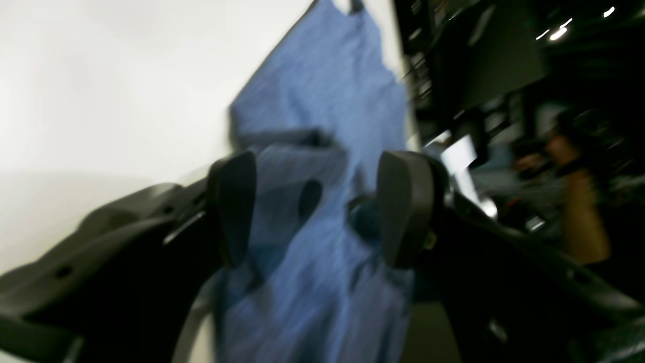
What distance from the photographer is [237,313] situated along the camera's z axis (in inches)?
6.02

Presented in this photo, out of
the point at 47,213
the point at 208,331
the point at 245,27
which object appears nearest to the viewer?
the point at 47,213

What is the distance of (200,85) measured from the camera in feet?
0.51

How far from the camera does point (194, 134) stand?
0.15 metres

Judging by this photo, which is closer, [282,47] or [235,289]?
[235,289]

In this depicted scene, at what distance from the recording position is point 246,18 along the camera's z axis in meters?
0.20

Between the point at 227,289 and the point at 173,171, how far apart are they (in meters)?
0.07

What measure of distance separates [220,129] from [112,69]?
0.188 ft

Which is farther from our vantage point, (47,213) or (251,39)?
(251,39)

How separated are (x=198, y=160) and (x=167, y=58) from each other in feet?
0.18

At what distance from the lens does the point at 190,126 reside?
0.15 metres

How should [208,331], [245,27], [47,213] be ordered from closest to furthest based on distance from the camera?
[47,213] < [208,331] < [245,27]

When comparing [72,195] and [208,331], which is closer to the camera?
[72,195]

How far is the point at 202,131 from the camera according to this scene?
154mm

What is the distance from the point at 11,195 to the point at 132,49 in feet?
0.26

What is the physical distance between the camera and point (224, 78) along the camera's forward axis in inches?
6.79

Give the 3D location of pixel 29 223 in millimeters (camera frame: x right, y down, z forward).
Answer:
(-101, 13, 91)

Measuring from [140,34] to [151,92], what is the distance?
28 mm

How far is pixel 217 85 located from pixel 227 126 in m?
0.03

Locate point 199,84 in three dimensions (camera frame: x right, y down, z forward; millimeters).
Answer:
(-73, -57, 156)

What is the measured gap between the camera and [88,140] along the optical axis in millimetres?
108

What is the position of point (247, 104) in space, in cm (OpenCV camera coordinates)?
(-5.2, -5.2, 17.7)

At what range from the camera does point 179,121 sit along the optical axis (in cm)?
14.2
